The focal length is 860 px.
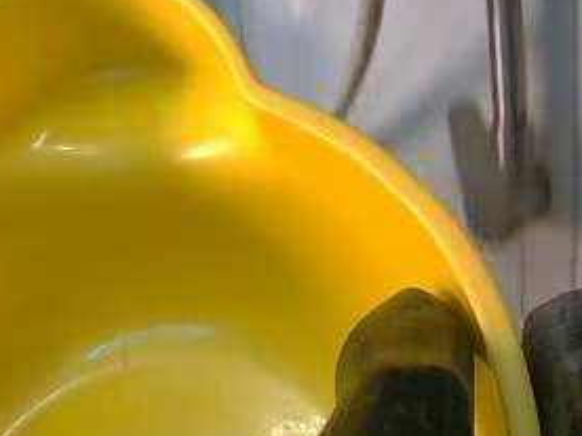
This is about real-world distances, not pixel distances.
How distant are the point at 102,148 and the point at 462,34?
0.33 m

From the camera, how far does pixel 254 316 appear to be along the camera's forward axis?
14.2cm

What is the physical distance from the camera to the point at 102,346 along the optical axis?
152 mm

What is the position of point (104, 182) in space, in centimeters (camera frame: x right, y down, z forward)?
(-3.0, -0.6, 14.4)

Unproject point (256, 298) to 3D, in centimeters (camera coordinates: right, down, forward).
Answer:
(-0.5, 1.3, 14.1)

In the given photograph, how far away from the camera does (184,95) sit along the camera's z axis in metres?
0.14

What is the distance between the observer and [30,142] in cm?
14.5

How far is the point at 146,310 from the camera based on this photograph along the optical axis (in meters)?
0.15

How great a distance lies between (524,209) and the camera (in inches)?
15.30

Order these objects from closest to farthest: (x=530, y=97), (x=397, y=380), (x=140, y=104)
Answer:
(x=397, y=380) → (x=140, y=104) → (x=530, y=97)

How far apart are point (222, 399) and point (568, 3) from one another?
33.8cm

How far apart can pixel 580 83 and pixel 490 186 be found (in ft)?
0.28

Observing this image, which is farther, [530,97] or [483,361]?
[530,97]

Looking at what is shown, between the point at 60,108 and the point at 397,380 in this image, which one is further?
the point at 60,108

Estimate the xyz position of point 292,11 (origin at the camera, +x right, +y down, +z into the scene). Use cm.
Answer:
(0.2, -11.4, 48.7)

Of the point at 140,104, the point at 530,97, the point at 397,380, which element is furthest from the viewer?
the point at 530,97

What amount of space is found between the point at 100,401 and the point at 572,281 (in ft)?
1.12

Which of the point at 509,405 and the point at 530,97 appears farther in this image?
the point at 530,97

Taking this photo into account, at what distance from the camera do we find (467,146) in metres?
0.38

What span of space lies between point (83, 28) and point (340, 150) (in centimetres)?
5.1

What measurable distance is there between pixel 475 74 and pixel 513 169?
2.97 inches

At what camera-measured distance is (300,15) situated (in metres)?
0.48

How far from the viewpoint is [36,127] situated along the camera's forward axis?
5.66 inches
